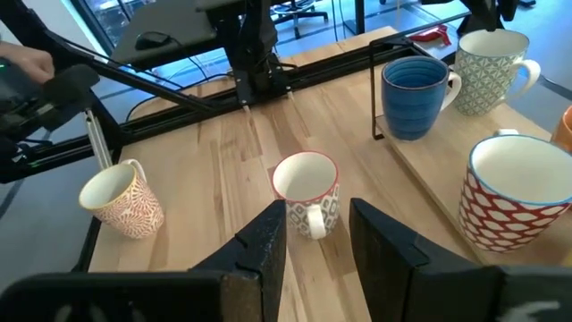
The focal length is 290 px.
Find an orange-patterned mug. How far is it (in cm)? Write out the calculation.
Position in the image: (134, 216)
Endpoints: (103, 170), (135, 238)
Span in the image = sqrt((135 - 103)^2 + (238 - 170)^2) = 75 px
Actual span: about 11.9 cm
Depth = focal length * actual span / span in the image = 290 * 11.9 / 75 = 46.0 cm
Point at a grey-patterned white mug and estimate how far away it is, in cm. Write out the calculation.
Position in the image: (305, 178)
Endpoints: (306, 151), (306, 235)
Span in the image = 235 - 151 = 84 px
Actual span: about 11.3 cm
Depth = focal length * actual span / span in the image = 290 * 11.3 / 84 = 39.0 cm
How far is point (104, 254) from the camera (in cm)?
47.1
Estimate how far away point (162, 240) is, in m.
0.468
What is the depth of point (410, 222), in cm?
40.5
